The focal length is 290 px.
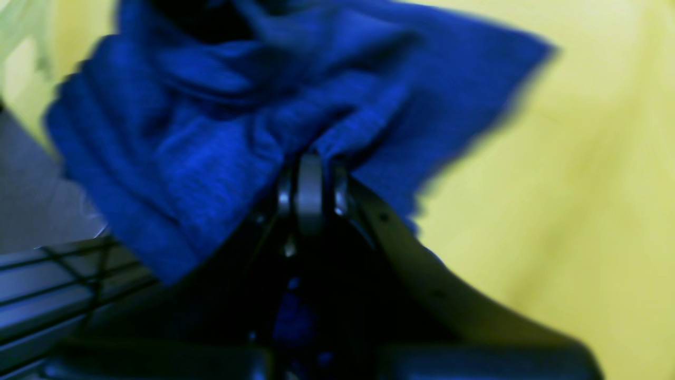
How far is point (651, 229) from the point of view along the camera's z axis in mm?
127

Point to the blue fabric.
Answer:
(211, 132)

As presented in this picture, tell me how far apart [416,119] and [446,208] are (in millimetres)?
48

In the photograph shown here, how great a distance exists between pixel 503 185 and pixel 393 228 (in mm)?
94

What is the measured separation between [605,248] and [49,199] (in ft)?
5.218

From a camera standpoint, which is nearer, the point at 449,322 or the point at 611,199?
the point at 449,322

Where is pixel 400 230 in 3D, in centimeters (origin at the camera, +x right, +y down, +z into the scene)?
(1.7, 1.1, 7.9)

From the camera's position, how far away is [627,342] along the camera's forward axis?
0.129 metres

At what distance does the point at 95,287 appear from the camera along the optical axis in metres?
0.198

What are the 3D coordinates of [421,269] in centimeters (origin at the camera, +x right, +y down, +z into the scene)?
(1.9, 1.8, 6.5)

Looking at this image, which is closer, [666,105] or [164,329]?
[164,329]

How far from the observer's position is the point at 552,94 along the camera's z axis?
0.140 meters

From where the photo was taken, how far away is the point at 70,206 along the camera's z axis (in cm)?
109.1

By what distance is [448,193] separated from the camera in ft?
0.477

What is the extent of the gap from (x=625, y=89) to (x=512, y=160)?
0.058m

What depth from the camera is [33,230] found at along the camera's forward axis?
3.719ft

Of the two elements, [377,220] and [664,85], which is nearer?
[377,220]

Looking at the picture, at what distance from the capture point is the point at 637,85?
13.2 cm
